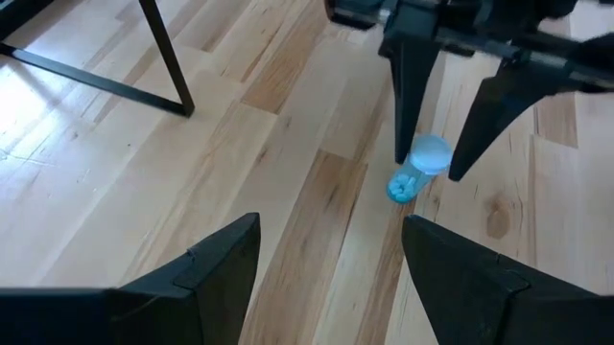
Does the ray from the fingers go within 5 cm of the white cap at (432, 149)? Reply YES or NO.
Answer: NO.
